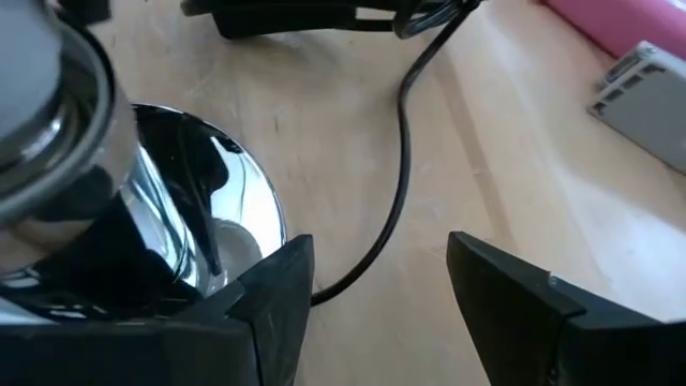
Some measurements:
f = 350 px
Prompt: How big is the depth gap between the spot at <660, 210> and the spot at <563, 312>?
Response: 115 mm

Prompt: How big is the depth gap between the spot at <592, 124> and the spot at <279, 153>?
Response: 57 mm

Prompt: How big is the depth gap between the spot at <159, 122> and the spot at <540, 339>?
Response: 60 mm

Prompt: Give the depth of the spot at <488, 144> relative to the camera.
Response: 163 mm

